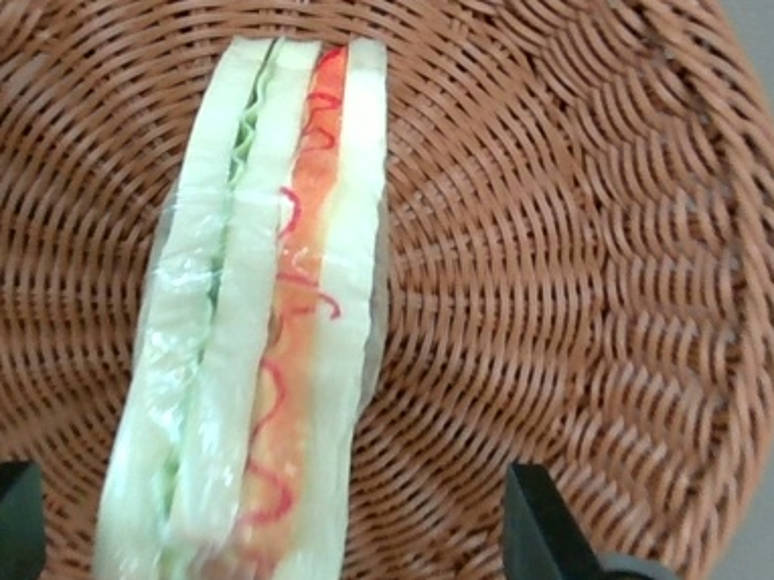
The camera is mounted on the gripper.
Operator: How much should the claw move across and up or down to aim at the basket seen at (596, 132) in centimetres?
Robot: 9.4 cm to the right, then 6.6 cm up
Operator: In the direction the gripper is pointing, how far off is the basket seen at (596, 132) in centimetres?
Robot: about 9.4 cm
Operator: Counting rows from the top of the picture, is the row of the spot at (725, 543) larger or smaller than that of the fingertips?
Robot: larger
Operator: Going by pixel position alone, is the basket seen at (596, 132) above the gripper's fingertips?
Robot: yes
